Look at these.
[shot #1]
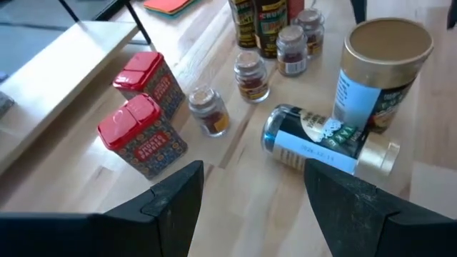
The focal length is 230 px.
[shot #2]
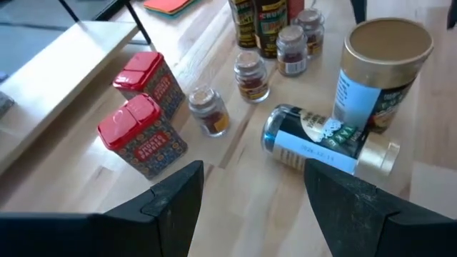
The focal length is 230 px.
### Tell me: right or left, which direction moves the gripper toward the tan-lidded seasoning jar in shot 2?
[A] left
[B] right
[B]

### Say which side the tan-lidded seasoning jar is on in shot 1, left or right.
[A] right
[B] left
[A]

